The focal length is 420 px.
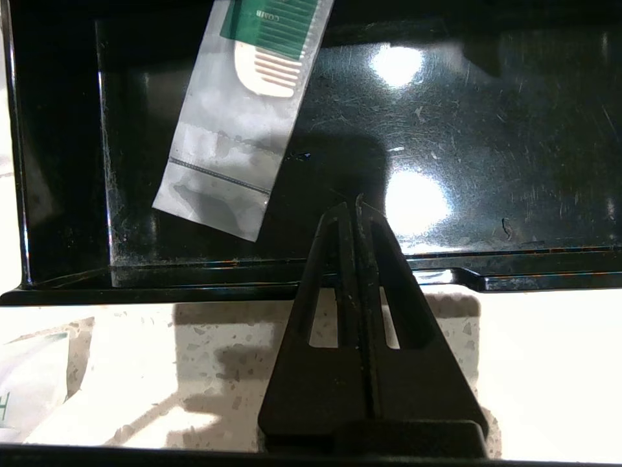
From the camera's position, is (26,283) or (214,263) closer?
(26,283)

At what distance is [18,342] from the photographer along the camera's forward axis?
16.0cm

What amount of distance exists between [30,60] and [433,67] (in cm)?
12.6

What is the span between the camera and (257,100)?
0.487 ft

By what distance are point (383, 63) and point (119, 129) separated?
9.8cm

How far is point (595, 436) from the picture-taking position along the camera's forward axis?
15.0 cm

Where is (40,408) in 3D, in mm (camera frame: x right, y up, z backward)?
(-92, -60, -142)

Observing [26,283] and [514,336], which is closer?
[26,283]

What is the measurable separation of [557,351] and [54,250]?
17.7 centimetres

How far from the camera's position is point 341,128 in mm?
149

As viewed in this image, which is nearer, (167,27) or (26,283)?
(26,283)

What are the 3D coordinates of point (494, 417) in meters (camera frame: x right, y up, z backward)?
(0.068, -0.068, -0.153)

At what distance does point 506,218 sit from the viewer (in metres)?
0.146

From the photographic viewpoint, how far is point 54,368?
14.8 cm

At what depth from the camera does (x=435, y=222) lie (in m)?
0.148

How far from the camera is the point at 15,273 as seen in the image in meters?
0.172

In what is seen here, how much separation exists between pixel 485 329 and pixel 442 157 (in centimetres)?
6.5

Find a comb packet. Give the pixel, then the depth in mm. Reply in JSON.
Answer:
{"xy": [225, 137], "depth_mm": 151}
